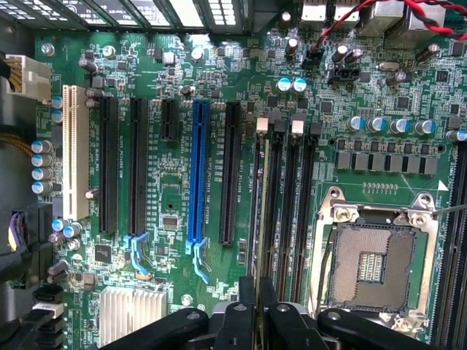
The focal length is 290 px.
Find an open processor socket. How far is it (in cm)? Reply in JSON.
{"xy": [372, 266], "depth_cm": 18.7}
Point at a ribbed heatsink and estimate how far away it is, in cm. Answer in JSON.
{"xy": [132, 314], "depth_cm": 19.6}
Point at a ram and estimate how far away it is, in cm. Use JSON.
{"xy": [263, 211], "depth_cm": 18.5}
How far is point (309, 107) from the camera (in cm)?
18.1
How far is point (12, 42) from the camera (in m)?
0.181
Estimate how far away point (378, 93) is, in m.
0.177
